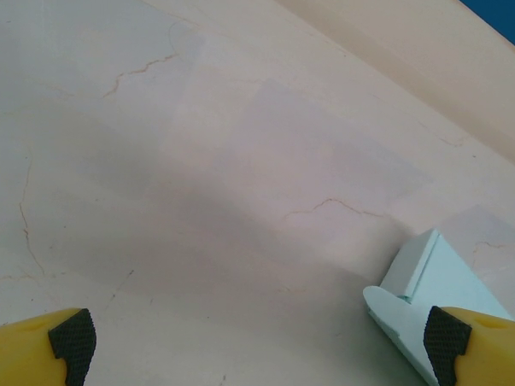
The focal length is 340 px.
TCP delta to the thin brown crack @ (174,55)	8.2 cm to the left, 5.8 cm up, 28.8 cm forward
